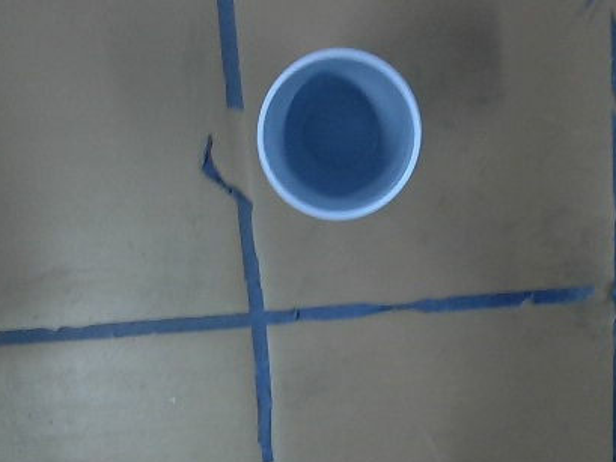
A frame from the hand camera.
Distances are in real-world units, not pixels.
the spot at pixel [500, 113] distance from the spot at pixel [460, 11] - 6.6 centimeters.
the spot at pixel [500, 113] distance from lens - 42.8 centimeters.
distance the spot at pixel [351, 285] to the spot at pixel [440, 370] - 8.3 centimeters.
the spot at pixel [440, 370] depth (from camera) - 45.5 centimeters.
depth reading for the spot at pixel [518, 139] - 43.0 centimeters.
the spot at pixel [460, 11] depth value - 42.0 centimeters.
